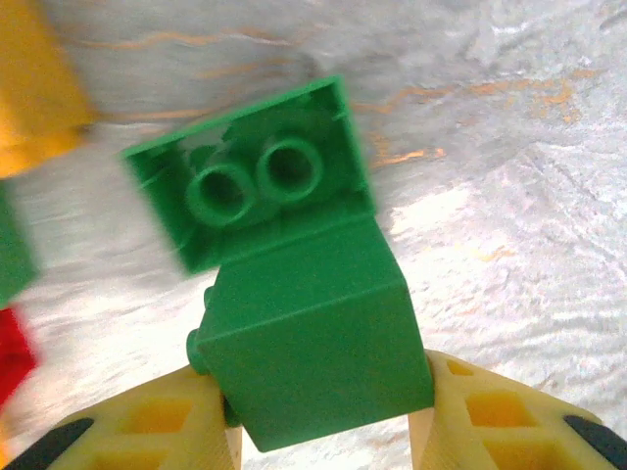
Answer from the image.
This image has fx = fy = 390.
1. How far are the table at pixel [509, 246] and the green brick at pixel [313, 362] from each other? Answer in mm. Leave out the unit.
87
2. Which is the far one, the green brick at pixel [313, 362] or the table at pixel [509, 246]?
table
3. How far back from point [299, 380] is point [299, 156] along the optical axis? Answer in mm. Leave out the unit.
25
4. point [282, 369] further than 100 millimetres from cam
no
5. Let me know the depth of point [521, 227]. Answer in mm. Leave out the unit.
119
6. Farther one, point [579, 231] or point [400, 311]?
point [579, 231]
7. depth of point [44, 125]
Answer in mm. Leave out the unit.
76
